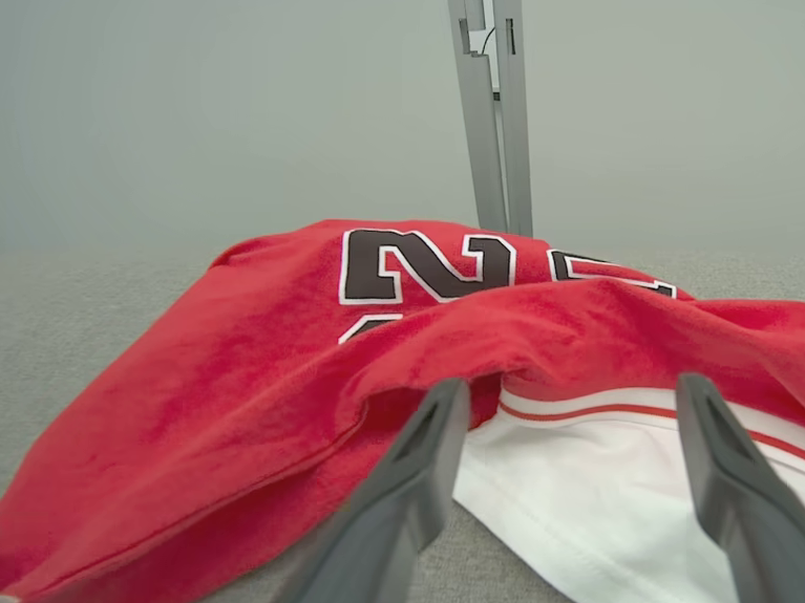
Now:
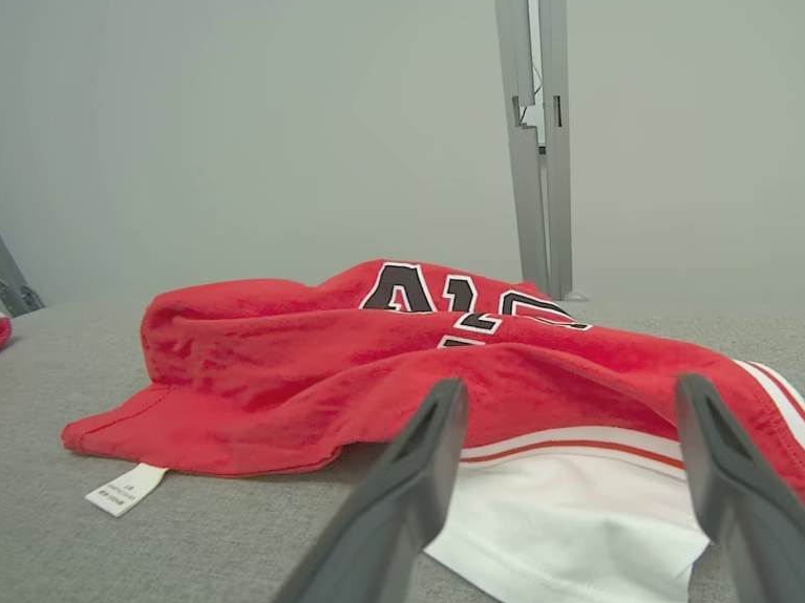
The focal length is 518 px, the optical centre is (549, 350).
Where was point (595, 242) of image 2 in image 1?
[556, 186]
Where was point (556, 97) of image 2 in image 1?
[509, 20]
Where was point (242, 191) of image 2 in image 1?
[164, 132]
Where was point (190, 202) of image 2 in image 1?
[107, 146]
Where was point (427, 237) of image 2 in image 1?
[373, 182]
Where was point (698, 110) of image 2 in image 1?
[665, 36]
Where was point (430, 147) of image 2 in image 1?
[370, 78]
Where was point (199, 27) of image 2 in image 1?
out of view
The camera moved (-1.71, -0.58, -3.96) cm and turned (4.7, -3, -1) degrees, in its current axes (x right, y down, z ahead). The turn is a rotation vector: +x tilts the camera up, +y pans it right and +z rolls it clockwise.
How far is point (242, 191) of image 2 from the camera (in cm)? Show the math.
Match in image 1: (164, 132)
Lens distortion: too large to triangulate
Depth: about 77.1 cm
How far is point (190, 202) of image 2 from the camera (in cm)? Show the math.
Match in image 1: (107, 146)
Lens distortion: too large to triangulate
Depth: about 79.8 cm
